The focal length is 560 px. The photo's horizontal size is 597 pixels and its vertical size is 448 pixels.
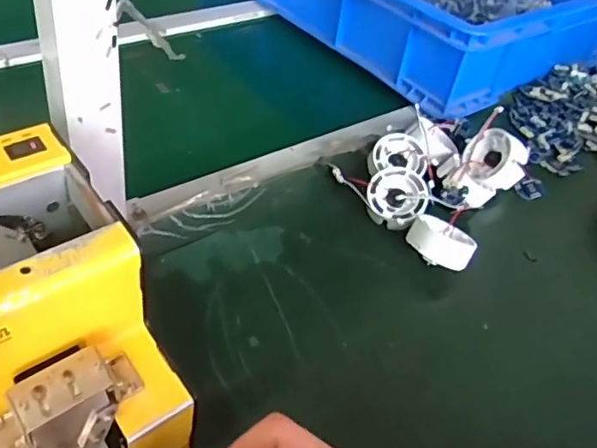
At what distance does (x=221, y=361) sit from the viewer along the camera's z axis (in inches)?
16.08

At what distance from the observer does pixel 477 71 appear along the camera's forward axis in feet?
2.132

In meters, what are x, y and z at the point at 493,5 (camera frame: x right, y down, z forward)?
(0.274, -0.308, 0.785)

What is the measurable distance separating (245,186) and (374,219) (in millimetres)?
126

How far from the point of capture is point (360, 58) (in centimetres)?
73.3

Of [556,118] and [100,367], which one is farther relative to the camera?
[556,118]

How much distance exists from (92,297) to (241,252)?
0.615 ft

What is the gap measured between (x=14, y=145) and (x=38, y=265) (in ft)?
0.308

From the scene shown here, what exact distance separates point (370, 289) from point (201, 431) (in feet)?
0.594

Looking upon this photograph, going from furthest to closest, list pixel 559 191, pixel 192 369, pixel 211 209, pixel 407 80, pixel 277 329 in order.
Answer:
pixel 407 80 → pixel 559 191 → pixel 211 209 → pixel 277 329 → pixel 192 369

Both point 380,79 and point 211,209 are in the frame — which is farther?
point 380,79

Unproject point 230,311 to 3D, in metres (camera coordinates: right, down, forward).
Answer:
(-0.054, 0.067, 0.441)

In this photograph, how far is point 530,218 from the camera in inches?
23.60

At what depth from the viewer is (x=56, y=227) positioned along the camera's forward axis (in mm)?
344

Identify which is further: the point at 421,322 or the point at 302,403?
the point at 421,322

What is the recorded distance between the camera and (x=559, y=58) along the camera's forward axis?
765 mm

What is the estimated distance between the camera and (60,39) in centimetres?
32.6

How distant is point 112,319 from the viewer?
31.2 cm

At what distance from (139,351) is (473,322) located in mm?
286

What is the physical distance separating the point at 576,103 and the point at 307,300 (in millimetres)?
468

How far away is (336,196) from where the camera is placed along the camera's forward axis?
1.798ft

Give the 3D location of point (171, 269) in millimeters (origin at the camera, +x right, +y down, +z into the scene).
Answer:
(-104, 37, 456)

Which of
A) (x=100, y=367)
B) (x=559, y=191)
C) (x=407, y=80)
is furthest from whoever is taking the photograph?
(x=407, y=80)
